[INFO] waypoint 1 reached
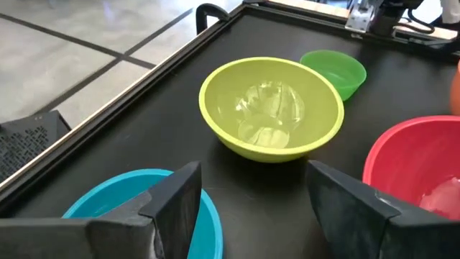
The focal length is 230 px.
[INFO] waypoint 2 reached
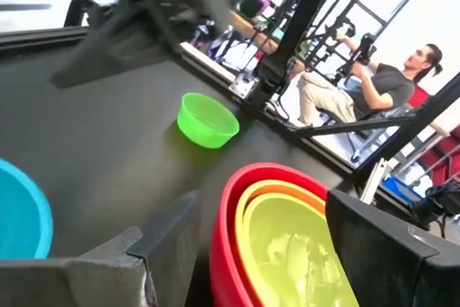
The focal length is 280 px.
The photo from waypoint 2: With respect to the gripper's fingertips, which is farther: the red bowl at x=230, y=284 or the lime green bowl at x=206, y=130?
the lime green bowl
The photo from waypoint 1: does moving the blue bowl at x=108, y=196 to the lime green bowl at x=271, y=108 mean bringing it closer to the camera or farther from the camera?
farther
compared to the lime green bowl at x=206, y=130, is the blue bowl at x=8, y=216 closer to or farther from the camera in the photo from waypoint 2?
closer
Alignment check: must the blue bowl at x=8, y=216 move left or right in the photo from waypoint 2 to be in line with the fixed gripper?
right
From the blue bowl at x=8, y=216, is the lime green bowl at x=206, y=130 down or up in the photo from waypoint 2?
up
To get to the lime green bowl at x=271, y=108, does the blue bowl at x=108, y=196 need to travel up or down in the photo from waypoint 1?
up
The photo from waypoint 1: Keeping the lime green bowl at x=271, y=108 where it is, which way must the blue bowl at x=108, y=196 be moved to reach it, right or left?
right
